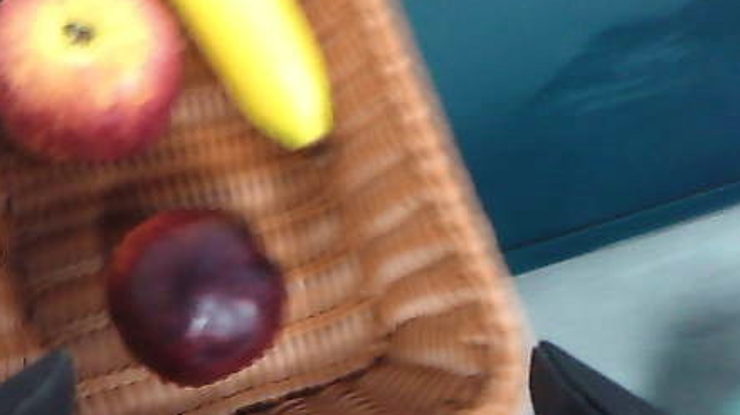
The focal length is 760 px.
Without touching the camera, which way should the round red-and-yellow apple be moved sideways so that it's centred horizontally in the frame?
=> right
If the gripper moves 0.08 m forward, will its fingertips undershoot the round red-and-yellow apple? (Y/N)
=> Y
